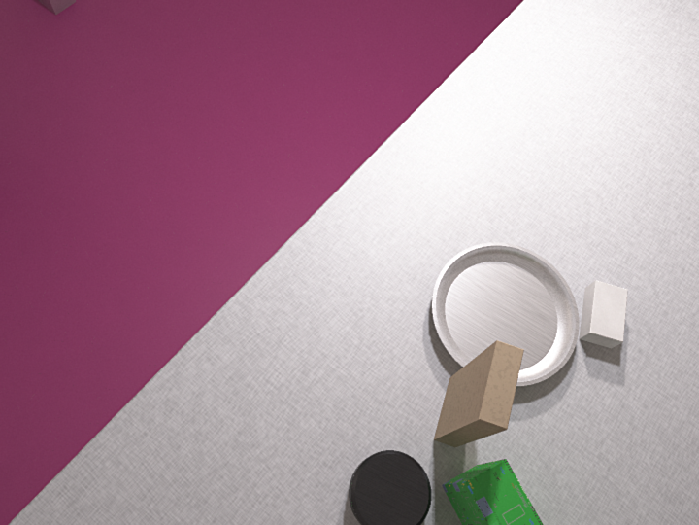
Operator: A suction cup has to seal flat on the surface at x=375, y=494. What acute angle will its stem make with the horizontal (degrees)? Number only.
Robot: 90
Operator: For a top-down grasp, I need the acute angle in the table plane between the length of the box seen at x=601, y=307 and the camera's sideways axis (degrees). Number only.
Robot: 75
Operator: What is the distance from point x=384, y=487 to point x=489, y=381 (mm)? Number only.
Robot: 179
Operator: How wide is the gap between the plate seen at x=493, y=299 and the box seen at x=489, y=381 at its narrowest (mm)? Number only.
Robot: 7
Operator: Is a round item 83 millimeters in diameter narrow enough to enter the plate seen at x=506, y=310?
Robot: yes
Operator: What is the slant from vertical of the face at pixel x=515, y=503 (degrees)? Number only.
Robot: 90
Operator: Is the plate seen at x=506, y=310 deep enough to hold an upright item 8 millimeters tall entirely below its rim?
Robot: yes
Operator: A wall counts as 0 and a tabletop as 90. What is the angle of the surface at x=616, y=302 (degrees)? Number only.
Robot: 90
